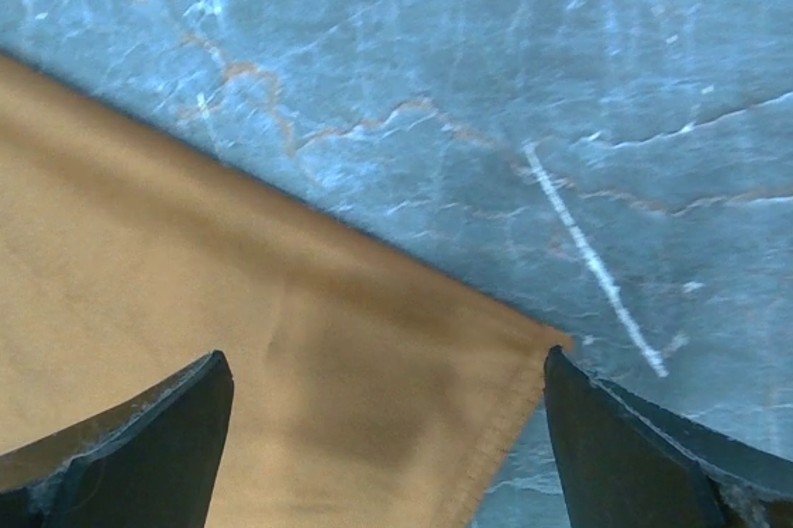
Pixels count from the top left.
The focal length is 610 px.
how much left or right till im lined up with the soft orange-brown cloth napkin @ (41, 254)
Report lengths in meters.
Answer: 0.101 m left
